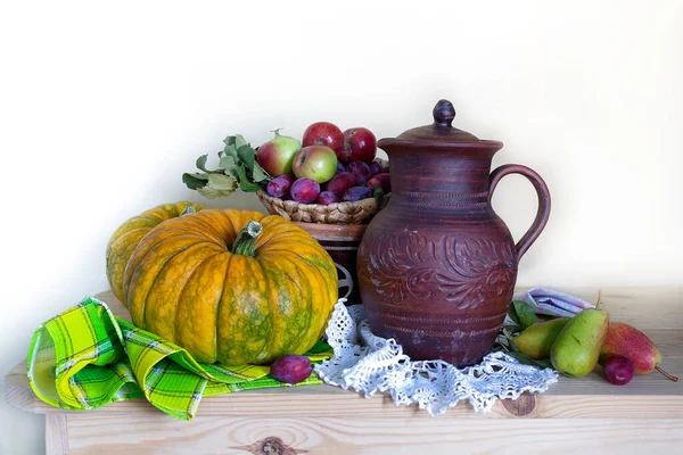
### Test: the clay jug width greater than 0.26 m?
nope

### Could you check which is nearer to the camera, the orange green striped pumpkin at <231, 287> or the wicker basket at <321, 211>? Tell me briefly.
Looks like the orange green striped pumpkin.

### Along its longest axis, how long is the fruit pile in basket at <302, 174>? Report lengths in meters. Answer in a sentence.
I'd guess 0.274 m.

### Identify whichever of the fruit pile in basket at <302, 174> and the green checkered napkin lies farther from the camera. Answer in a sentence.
The fruit pile in basket is the farther one.

